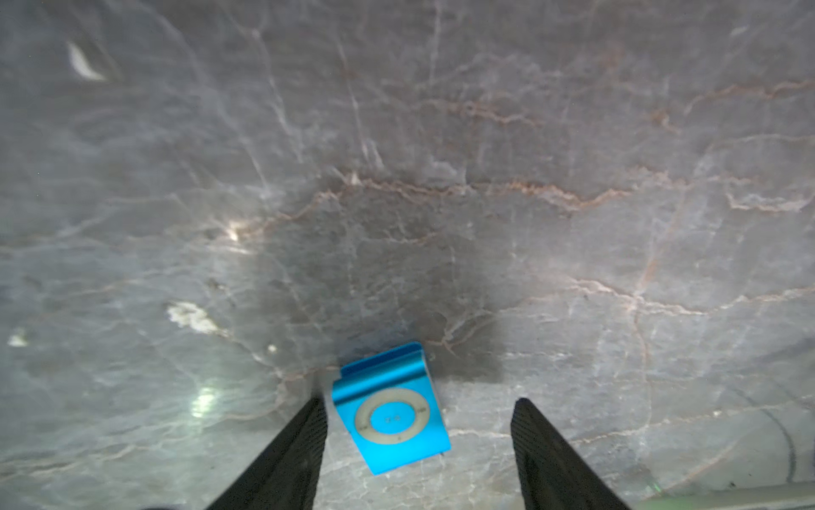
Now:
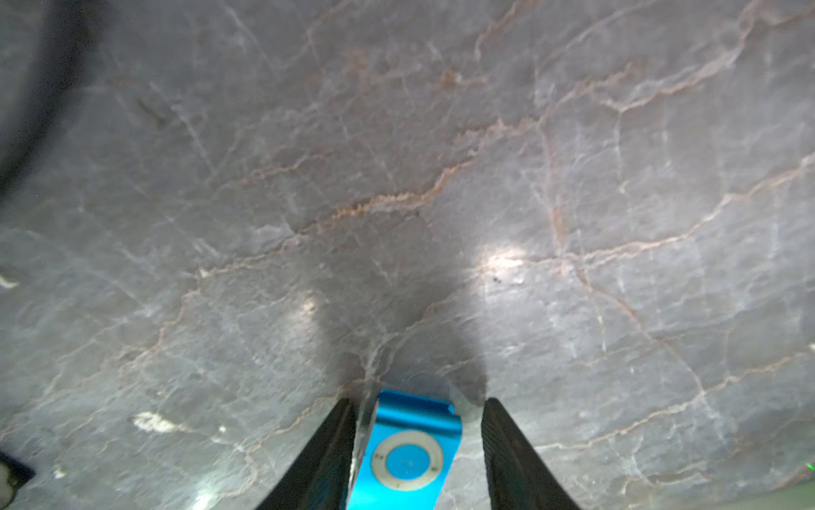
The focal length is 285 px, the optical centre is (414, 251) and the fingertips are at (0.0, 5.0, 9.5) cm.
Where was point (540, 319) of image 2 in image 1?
[592, 340]
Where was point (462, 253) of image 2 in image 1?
[578, 265]
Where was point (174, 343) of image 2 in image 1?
[275, 239]
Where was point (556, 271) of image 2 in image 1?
[625, 306]
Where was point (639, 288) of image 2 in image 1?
[661, 339]
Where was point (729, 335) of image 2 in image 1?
[683, 391]
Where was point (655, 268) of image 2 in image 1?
[678, 329]
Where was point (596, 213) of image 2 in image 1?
[673, 274]
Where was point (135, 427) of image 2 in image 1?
[166, 316]
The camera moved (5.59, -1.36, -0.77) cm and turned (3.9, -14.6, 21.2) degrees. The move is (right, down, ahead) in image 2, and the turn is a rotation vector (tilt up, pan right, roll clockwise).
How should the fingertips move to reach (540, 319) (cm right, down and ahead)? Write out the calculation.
Match in image 1: (592, 340)
Lens distortion: small
With the camera's turn undone = (592, 340) rotated by (-3.9, 14.6, -21.2) degrees = (752, 281)
Shift in x = 752 - 540 = 212 px
Pixels from centre = 752 - 414 = 338 px
Depth = (focal length * move right - pixels from centre * move ahead) / shift = (285 * 5.59 - 338 * (-0.77)) / 212 = (1593.15 - (-260.26)) / 212 = 1853.41 / 212 = 8.7 cm
Right of the camera: about 3.9 cm
Down from the camera: about 1.9 cm
From the fingertips = (right, down, depth) - fingertips = (3.9, 1.9, 8.7) - (0.0, 5.0, 9.5) = (3.9, -3.1, -0.8) cm
Is that point where the fingertips would close? no
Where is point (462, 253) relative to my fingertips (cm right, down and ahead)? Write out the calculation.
Match in image 1: (578, 265)
Lens distortion: small
With the camera's turn undone = (578, 265) rotated by (-3.9, 14.6, -21.2) degrees = (688, 201)
Shift in x = 688 - 462 = 226 px
Pixels from centre = 688 - 414 = 274 px
Depth = (focal length * move right - pixels from centre * move ahead) / shift = (285 * 5.59 - 274 * (-0.77)) / 226 = (1593.15 - (-210.98)) / 226 = 1804.13 / 226 = 8.0 cm
Right of the camera = (x - centre x) * depth / focal length = (462 - 414) * 8.0 / 285 = 1.3 cm
Down from the camera = (y - centre y) * depth / focal length = (253 - 251) * 8.0 / 285 = 0.1 cm
From the fingertips = (right, down, depth) - fingertips = (1.3, 0.1, 8.0) - (0.0, 5.0, 9.5) = (1.3, -4.9, -1.5) cm
Is that point where the fingertips would close? no
